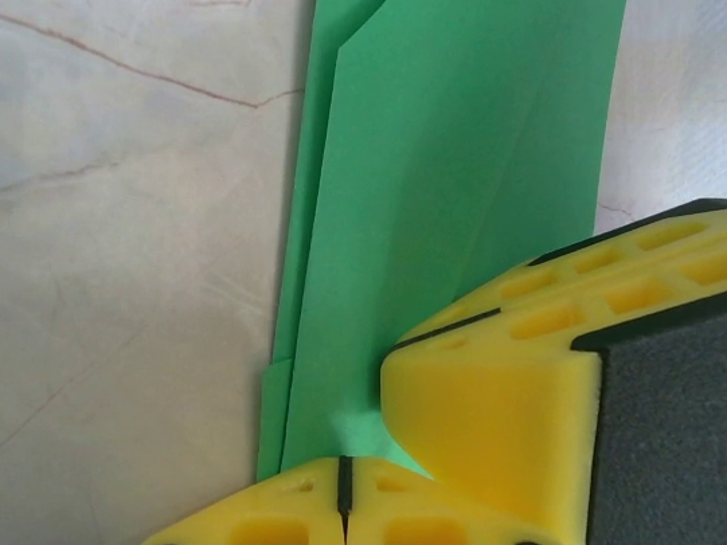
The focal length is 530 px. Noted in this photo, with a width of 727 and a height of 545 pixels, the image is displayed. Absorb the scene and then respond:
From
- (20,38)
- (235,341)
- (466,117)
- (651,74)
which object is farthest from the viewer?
(651,74)

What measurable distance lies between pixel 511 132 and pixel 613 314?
49mm

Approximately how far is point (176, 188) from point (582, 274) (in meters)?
0.066

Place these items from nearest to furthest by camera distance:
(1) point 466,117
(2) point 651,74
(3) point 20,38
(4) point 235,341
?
1. (3) point 20,38
2. (4) point 235,341
3. (1) point 466,117
4. (2) point 651,74

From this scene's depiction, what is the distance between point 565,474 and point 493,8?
7.7cm

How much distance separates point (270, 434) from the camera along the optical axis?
80mm

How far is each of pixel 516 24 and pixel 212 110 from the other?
0.064m

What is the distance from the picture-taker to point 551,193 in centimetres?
12.2

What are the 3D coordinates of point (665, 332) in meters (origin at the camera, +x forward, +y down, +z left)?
(0.060, 0.007, -0.034)

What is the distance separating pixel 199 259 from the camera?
68 mm

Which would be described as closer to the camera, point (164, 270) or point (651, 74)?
point (164, 270)

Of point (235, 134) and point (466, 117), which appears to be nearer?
point (235, 134)

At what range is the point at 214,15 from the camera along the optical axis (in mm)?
63

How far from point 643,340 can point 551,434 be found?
0.016 m

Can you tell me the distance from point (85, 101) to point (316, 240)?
0.035 m

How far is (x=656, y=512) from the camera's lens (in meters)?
0.065

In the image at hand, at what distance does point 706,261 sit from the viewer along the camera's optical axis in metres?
0.076

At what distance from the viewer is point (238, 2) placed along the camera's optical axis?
0.212 ft

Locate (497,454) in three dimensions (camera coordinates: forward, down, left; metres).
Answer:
(0.072, 0.025, -0.018)

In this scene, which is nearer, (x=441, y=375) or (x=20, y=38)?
(x=20, y=38)

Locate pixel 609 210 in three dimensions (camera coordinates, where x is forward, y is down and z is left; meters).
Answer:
(0.147, -0.017, -0.067)

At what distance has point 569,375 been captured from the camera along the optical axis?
0.063 meters

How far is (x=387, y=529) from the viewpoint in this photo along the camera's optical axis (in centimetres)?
6.7
